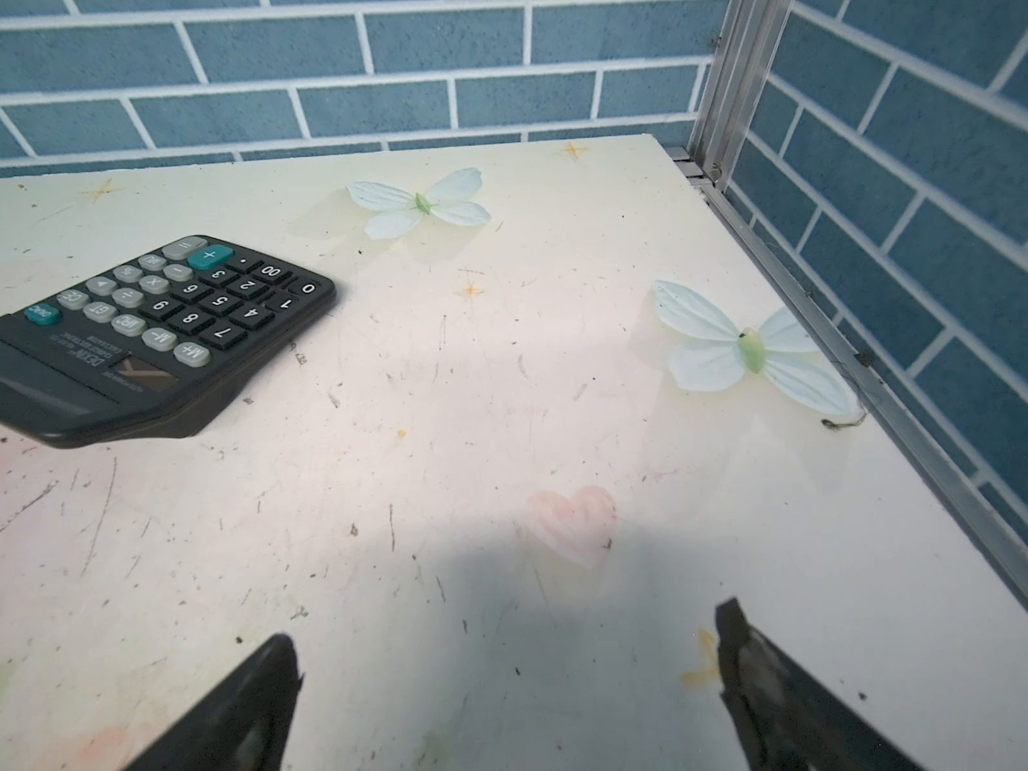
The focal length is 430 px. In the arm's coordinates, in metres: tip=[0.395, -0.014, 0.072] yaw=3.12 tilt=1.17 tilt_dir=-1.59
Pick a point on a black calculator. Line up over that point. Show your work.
Black calculator: pixel (145, 328)
Where the gripper would land: (504, 701)
Offset right in the picture ≈ -0.172 m
Offset up in the picture ≈ 0.140 m
Picture right, in the arm's axes = (cos(yaw), sin(yaw)) = (cos(3.12), sin(3.12)) = (-1.000, 0.022)
Picture up, in the arm's axes = (-sin(yaw), cos(yaw)) = (-0.022, -1.000)
Move = offset right × picture right + offset up × picture up = -0.172 × (-1.000, 0.022) + 0.140 × (-0.022, -1.000) = (0.169, -0.144) m
Goal = tip + move = (0.395, -0.014) + (0.169, -0.144) = (0.564, -0.158) m
Distance to move = √(0.169² + (-0.144)²) = 0.222 m
Lined up before moving (within 0.02 m)? 0.222 ≥ 0.02, so no
